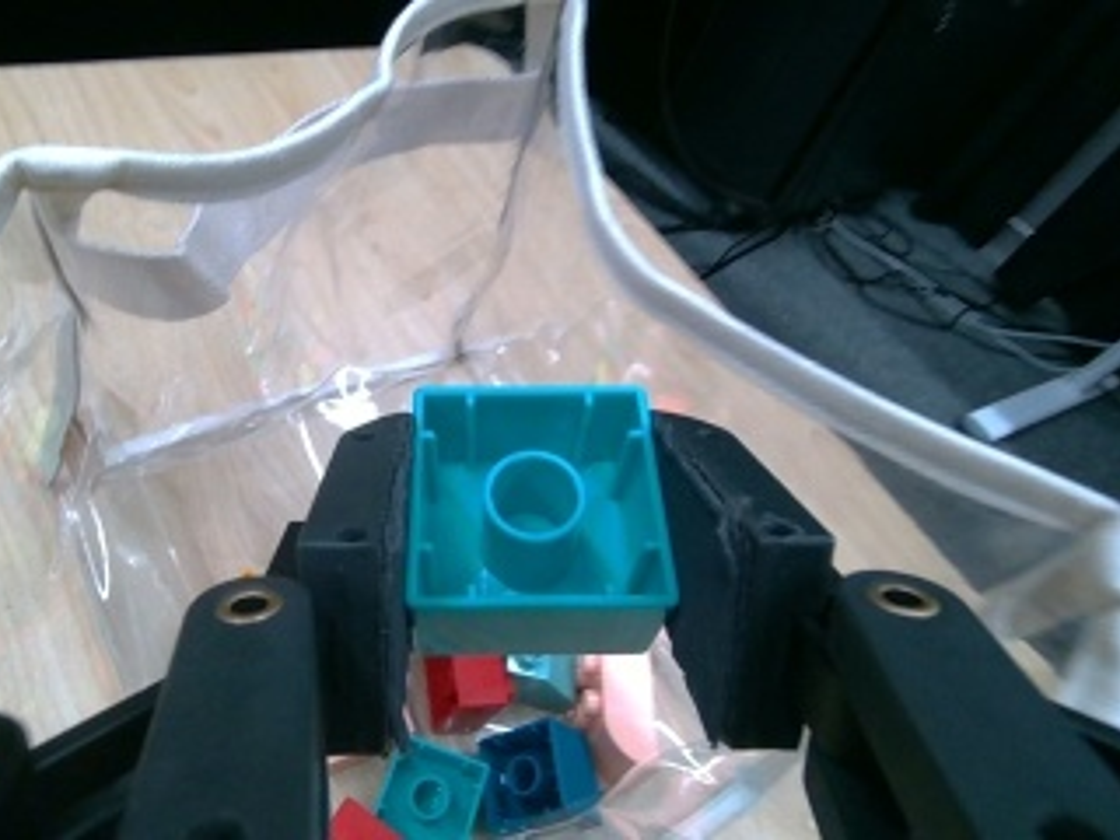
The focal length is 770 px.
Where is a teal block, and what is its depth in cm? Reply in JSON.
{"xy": [537, 498], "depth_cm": 9.7}
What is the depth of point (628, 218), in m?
0.51
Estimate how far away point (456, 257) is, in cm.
44.6
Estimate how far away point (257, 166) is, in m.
0.15
